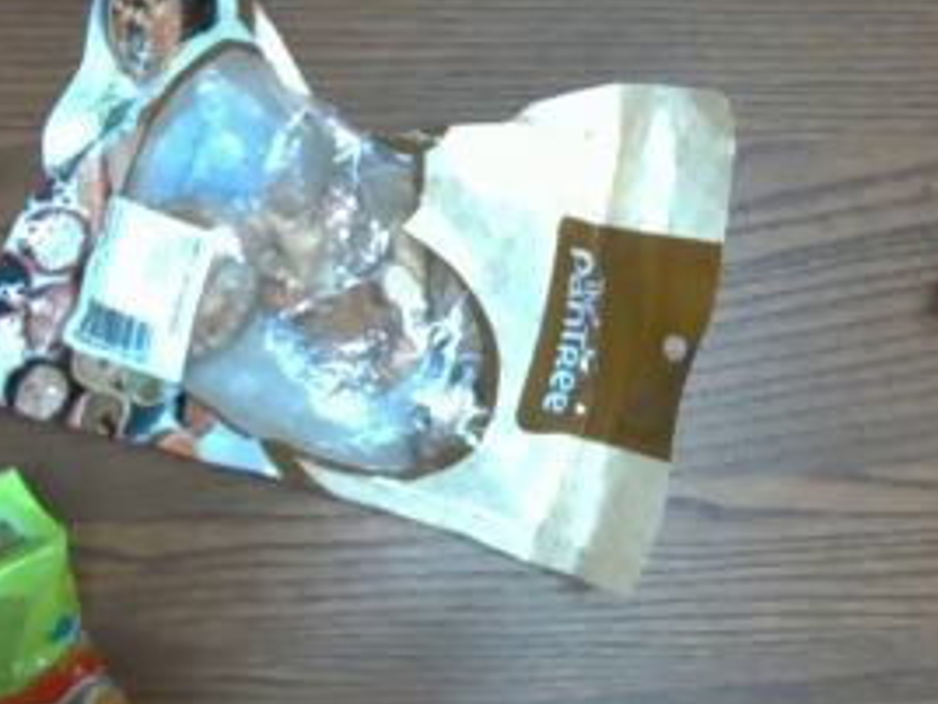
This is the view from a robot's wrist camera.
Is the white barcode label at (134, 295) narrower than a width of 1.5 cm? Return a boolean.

False

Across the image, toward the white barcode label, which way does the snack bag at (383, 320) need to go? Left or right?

Left

